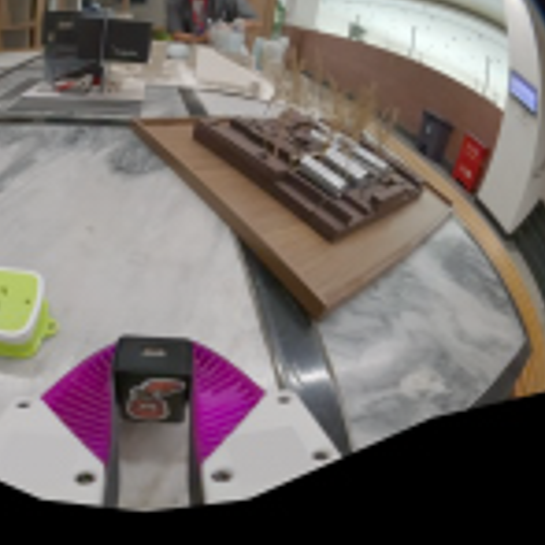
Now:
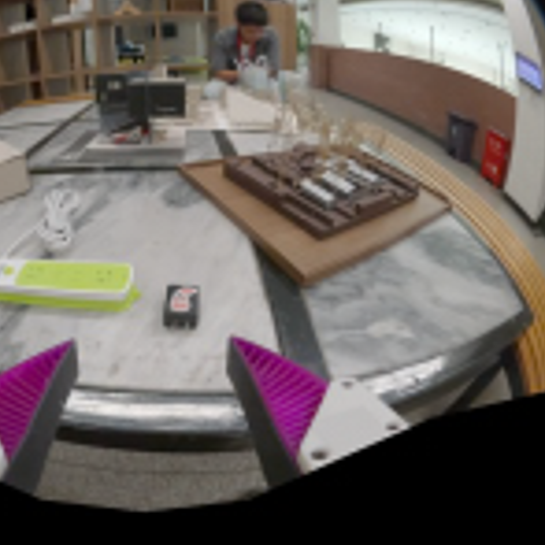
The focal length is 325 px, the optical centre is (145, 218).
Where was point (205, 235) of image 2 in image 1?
[168, 222]
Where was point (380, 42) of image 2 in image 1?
[355, 32]
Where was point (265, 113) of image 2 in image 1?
[239, 75]
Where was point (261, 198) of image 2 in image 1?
[246, 173]
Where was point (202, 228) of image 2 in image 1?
[162, 210]
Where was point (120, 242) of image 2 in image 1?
[37, 227]
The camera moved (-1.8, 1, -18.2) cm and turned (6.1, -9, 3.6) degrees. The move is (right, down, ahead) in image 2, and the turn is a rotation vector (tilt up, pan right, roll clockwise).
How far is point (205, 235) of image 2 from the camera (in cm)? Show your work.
Match in image 1: (168, 222)
Lens distortion: small
Corrected for the turn = (168, 222) rotated by (-6.1, 9, -3.6) degrees = (222, 254)
Disparity in y = 254 − 235 = 19 px
Pixels from centre = 254 − 218 = 36 px
Depth = (focal length × move down − pixels from centre × move ahead) ÷ disparity = (325 × 1 − 36 × (-18.2)) ÷ 19 = (325 − (-655.2)) ÷ 19 = 980.2 ÷ 19 = 51.6 cm
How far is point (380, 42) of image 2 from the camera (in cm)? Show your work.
Match in image 1: (355, 32)
Lens distortion: too large to triangulate
Depth by eye ≈ 465.2 cm
